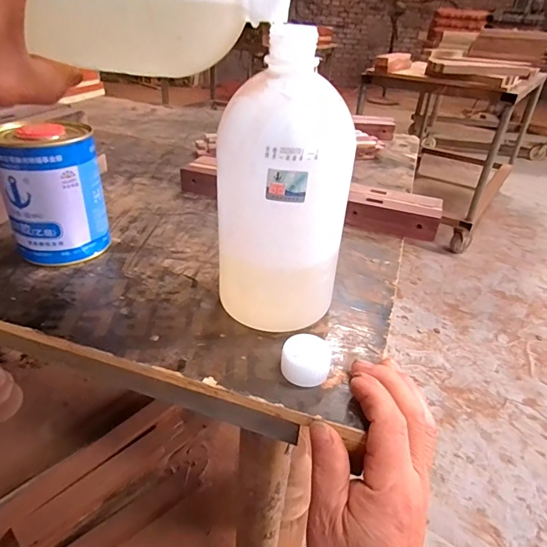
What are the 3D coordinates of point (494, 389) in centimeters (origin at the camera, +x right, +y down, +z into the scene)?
(65.0, 34.2, 121.5)

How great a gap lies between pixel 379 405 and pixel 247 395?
3.30 inches

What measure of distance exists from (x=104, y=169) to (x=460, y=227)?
1.600 m

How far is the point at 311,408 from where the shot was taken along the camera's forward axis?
26.2 cm

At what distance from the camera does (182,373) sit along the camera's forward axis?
28.2cm

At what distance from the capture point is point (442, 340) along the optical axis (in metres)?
1.393

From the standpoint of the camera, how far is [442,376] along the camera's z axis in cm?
124.9

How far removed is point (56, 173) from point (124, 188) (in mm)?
210

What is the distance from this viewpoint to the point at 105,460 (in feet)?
2.198

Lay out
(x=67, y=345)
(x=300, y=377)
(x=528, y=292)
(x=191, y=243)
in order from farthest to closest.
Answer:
(x=528, y=292) > (x=191, y=243) > (x=67, y=345) > (x=300, y=377)

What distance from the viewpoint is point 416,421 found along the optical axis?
0.253 meters

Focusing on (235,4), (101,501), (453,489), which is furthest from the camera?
(453,489)

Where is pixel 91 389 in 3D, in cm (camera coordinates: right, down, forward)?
(-39.9, 25.5, 90.6)

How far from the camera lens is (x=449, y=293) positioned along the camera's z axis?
1632 millimetres

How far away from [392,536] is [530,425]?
1.127 m

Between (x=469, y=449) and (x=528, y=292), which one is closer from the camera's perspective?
(x=469, y=449)

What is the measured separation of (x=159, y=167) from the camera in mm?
624

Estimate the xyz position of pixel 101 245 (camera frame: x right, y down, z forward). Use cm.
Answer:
(-16.9, -2.8, 40.5)

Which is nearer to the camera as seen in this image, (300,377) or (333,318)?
(300,377)

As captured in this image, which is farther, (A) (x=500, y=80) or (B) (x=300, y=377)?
(A) (x=500, y=80)

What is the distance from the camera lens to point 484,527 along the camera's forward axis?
0.900 meters

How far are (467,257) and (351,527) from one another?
71.54 inches

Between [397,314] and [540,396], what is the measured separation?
49.0 centimetres
